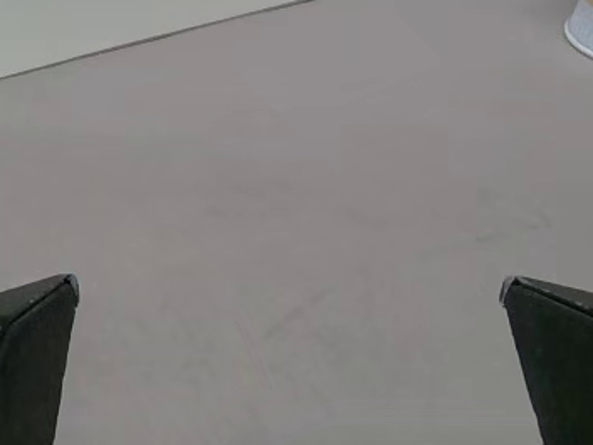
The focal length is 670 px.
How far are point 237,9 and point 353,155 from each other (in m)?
0.132

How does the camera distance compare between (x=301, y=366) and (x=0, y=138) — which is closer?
(x=301, y=366)

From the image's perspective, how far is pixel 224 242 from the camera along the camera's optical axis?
200 mm

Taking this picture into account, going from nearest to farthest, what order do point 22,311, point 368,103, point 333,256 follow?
point 22,311
point 333,256
point 368,103

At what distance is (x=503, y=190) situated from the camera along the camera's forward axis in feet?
0.755

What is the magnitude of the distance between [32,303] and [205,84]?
0.202m

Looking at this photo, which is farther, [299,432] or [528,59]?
[528,59]

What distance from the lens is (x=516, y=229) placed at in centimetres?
21.5

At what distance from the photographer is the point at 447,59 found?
0.303 m

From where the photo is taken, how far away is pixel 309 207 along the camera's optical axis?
216 millimetres

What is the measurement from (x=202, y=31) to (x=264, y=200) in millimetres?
130

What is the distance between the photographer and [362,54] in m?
0.303

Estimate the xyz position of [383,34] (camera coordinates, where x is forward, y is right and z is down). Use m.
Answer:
(0.321, 0.040, -0.088)

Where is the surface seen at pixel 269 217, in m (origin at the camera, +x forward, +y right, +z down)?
(0.211, -0.008, -0.001)

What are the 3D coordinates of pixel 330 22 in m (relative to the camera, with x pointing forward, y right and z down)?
(0.327, 0.016, -0.096)

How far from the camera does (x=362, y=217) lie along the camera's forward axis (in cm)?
21.4

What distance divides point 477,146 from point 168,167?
0.111m

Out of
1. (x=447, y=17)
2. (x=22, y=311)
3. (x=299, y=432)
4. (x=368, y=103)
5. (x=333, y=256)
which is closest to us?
(x=22, y=311)

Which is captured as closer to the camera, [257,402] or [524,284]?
[524,284]

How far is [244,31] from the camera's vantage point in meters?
0.314

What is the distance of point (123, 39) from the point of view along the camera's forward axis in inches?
11.83

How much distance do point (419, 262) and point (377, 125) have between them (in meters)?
0.075
